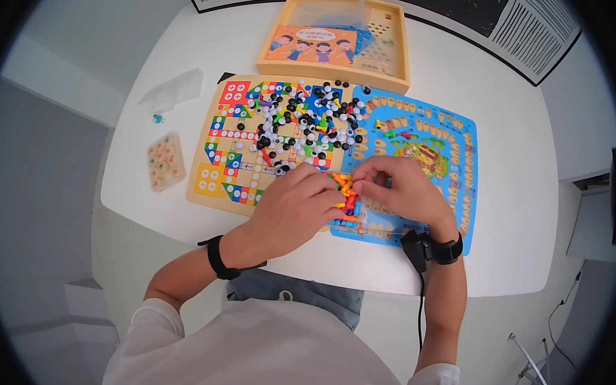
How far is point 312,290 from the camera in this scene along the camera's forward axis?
465 millimetres

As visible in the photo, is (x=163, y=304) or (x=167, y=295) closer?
(x=163, y=304)

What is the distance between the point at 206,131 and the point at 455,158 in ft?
1.650

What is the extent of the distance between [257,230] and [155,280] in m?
0.211

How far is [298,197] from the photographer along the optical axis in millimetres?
248

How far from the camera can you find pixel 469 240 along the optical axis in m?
0.322

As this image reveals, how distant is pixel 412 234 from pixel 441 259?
2.46 inches

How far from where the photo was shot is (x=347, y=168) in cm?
35.8

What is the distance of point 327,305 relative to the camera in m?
0.440

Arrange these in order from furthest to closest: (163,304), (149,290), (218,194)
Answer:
(218,194) > (149,290) > (163,304)

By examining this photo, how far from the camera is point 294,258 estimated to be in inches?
13.66

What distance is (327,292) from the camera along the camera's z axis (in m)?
0.482

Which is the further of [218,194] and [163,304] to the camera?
[218,194]

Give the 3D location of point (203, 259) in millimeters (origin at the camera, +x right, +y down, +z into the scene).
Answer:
(-158, 101, 286)

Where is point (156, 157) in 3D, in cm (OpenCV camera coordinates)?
(-32.5, -7.8, 37.2)

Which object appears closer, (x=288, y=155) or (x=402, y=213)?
(x=402, y=213)

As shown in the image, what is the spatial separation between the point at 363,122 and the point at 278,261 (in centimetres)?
28.6

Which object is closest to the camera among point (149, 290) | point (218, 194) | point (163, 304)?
point (163, 304)

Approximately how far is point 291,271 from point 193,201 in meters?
0.232

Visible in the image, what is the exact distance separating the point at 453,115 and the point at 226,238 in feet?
1.603

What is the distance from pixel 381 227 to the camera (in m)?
0.343

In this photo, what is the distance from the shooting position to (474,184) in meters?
0.336

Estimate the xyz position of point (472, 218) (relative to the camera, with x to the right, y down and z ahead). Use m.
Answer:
(0.328, 0.049, 0.328)
